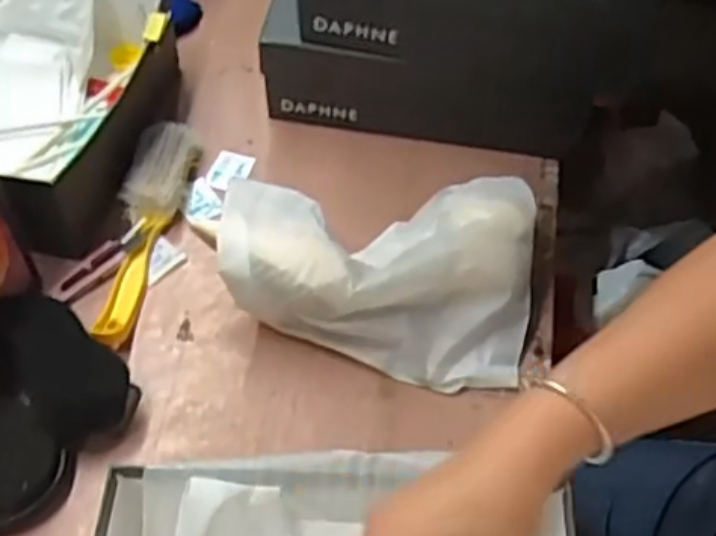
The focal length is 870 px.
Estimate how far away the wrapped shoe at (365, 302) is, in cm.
71.2
